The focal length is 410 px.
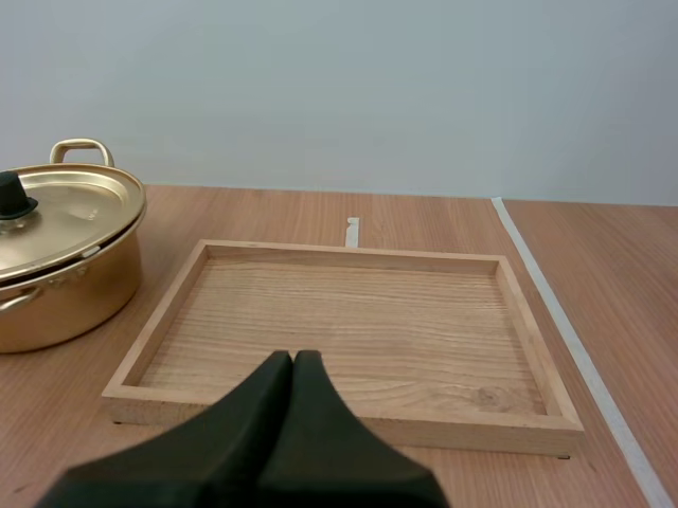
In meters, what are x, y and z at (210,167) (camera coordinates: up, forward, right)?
(0.104, 0.473, -0.152)

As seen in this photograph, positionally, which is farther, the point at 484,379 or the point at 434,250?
the point at 434,250

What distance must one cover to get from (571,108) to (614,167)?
0.091m

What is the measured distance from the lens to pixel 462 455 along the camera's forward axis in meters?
0.224

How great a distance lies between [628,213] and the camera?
44.9 centimetres

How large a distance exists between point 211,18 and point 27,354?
0.322m

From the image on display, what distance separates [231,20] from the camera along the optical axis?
380 mm

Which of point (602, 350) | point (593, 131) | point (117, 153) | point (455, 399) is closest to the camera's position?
point (455, 399)

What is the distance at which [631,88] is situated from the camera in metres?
0.394

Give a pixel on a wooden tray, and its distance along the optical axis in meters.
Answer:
(366,386), 0.251 meters

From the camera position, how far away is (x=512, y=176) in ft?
1.497

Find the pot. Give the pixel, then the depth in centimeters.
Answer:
(58, 287), 25.1 centimeters

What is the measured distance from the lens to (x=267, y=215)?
435 millimetres

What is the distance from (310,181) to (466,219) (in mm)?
179

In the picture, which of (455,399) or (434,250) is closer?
(455,399)

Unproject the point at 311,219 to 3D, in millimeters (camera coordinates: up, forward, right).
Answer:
(40, 430, -31)

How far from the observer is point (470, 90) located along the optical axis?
40.4 cm

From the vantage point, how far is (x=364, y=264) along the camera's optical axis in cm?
34.5

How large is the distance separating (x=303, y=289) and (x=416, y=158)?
0.216 m
